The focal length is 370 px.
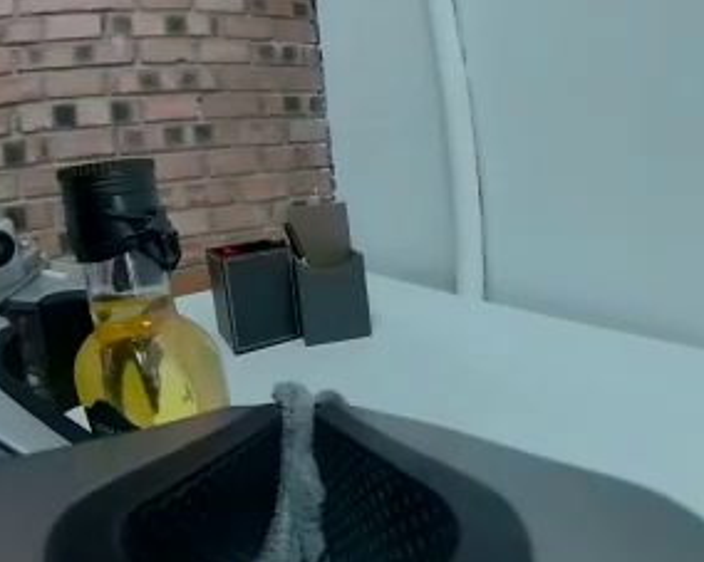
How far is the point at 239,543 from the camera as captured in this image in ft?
0.287

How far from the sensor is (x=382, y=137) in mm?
661

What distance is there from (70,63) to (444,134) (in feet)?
2.236

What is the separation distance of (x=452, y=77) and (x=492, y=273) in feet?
0.950

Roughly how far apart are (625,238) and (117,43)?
865 millimetres

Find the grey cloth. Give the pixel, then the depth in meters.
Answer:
[296, 506], 0.105 meters

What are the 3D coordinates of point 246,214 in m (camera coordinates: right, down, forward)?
(-0.221, -0.139, 0.755)

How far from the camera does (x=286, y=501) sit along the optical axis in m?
0.105

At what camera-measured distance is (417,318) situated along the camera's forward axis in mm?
492

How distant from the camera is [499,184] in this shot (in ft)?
1.642

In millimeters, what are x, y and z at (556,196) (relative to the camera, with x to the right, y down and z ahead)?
(257, -98, 438)

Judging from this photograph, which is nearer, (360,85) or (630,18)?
(630,18)

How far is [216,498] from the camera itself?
0.076 metres

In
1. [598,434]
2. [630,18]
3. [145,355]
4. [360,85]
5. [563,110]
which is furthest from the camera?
[360,85]

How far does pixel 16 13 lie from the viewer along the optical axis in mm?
413

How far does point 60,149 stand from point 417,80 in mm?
646

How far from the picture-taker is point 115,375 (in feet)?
0.378

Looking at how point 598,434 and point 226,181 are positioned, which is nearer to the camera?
point 598,434
